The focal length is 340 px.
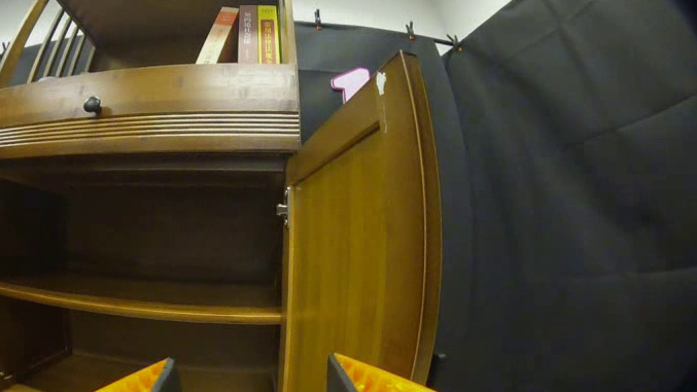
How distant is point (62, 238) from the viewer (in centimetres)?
59.7

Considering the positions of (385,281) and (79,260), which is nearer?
(385,281)

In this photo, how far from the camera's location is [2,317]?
0.317m

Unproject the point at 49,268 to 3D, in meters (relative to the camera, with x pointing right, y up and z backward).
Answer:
(-0.688, -0.200, -0.519)

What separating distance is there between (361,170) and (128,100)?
35.8cm

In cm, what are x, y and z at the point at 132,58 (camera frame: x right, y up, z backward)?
(-60.3, 49.0, -74.3)

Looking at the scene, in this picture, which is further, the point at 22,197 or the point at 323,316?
the point at 22,197

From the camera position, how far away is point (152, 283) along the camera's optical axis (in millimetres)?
555

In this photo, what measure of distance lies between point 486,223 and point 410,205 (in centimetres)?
100.5

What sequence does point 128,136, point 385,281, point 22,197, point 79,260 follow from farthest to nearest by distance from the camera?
point 79,260, point 22,197, point 128,136, point 385,281

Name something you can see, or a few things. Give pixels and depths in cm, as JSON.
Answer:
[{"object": "inner shelf", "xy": [130, 298], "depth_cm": 39.1}]

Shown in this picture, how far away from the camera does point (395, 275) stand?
0.169m

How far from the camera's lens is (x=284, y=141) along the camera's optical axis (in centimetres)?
41.3

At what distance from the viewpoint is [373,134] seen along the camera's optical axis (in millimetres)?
202

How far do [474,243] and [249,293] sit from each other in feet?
2.679

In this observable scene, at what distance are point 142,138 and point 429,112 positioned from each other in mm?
360

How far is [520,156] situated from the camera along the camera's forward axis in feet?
3.111

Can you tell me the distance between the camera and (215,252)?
742mm
